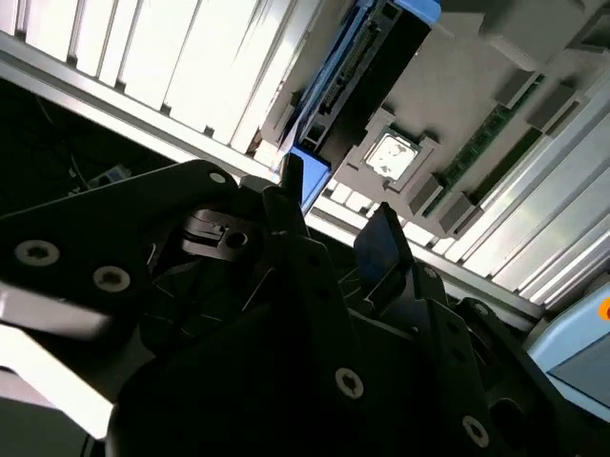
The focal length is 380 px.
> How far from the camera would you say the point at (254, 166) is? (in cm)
34.2 cm
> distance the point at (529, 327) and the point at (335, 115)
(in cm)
39.7 cm
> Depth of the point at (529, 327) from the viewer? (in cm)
42.9 cm
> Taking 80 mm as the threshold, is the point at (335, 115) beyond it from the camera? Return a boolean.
true
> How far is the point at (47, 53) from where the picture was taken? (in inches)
11.7 in
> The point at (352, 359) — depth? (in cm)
7.0 cm
